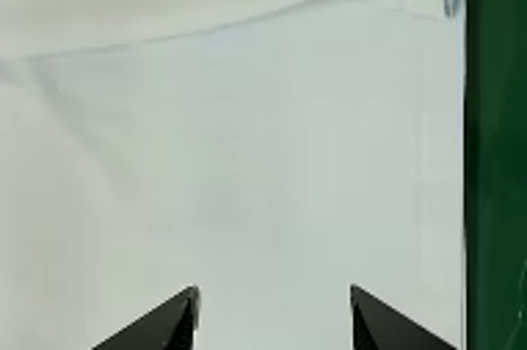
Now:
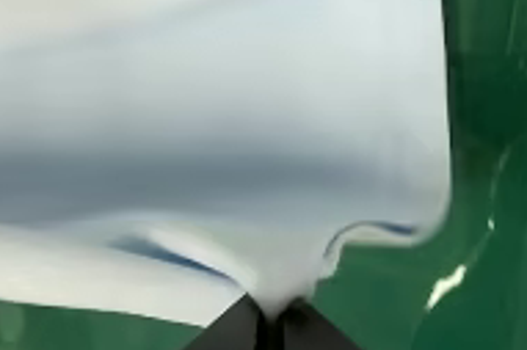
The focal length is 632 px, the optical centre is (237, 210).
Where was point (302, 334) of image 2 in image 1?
on the gripper
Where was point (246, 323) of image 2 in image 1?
on the gripper
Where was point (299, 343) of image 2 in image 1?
on the gripper
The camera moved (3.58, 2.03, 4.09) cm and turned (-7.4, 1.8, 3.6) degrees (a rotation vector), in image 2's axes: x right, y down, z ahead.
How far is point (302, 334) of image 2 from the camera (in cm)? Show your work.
Same point in image 1: it moves with the camera, so can't triangulate
Estimated depth ≈ 13.6 cm
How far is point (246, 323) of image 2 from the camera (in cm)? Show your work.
Same point in image 1: it moves with the camera, so can't triangulate
Estimated depth ≈ 14.1 cm
